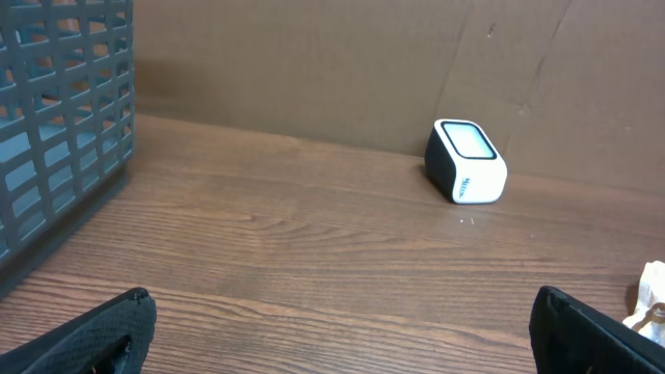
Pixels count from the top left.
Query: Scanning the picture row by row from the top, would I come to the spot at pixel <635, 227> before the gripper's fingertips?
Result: Yes.
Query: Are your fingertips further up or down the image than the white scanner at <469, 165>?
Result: The fingertips are further down in the image.
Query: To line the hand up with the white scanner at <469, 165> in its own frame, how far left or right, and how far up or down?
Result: Move the gripper 19.0 centimetres to the right and 10.9 centimetres down.
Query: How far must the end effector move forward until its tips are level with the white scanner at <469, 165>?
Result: Around 37.1 centimetres forward.
